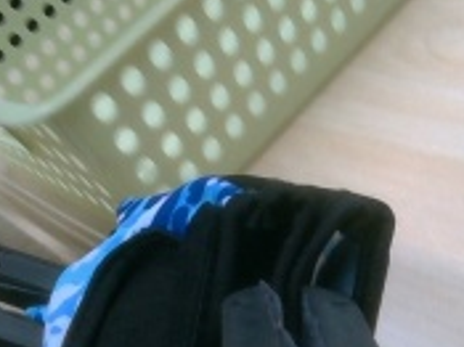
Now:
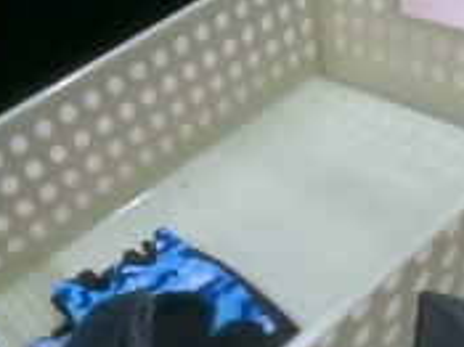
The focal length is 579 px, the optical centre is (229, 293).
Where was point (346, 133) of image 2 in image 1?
out of view
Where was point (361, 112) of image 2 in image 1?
out of view
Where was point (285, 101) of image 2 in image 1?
out of view
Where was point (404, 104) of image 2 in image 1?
out of view
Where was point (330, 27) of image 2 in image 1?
out of view
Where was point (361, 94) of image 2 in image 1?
out of view
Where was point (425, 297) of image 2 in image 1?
on the gripper
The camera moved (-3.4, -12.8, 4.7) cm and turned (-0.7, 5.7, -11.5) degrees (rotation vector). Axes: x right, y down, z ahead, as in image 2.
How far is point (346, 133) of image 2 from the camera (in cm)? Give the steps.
In image 1: out of view, so can't triangulate
Estimated depth ≈ 34.2 cm
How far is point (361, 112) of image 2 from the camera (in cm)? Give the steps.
In image 1: out of view, so can't triangulate
Estimated depth ≈ 35.1 cm
